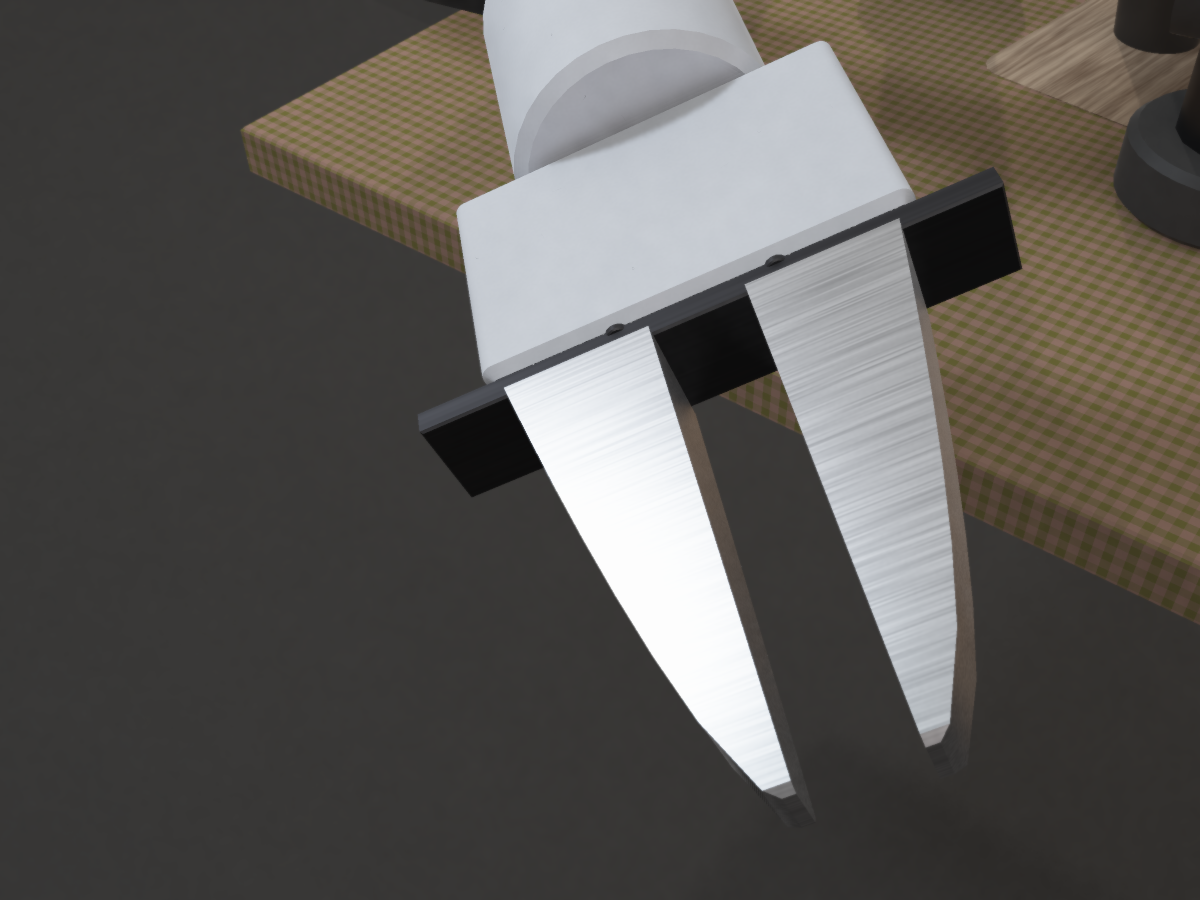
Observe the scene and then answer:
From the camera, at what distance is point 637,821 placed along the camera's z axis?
1.189 metres

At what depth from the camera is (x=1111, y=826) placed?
1173 millimetres

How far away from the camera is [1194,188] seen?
1.931ft

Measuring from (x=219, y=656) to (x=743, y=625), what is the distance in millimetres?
1207

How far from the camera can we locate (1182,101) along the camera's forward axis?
2.088 feet

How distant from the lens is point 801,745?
1.242m

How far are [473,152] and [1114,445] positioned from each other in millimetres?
352

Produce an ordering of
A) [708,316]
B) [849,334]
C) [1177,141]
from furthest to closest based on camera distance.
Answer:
[1177,141]
[708,316]
[849,334]

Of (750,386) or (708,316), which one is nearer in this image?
(708,316)

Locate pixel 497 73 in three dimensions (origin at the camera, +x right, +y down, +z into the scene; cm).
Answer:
(-2.5, -9.3, 32.7)

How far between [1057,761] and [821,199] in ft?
3.576

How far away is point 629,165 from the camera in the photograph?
0.289 m

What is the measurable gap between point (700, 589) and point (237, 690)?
116.9 centimetres

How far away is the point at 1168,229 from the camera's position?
608mm

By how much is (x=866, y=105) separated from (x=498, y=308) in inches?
19.30

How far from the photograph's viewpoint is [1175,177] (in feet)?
1.949

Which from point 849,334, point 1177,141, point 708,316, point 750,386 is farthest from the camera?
point 1177,141

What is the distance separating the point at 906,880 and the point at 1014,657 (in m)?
0.279

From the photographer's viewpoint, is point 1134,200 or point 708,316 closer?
point 708,316

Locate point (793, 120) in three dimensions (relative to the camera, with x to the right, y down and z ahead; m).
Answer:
(0.041, -0.069, 0.277)

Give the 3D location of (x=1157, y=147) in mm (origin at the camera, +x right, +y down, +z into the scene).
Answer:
(256, -139, 607)

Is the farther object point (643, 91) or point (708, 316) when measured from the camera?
point (643, 91)

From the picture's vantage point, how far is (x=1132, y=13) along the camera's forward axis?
0.738 meters
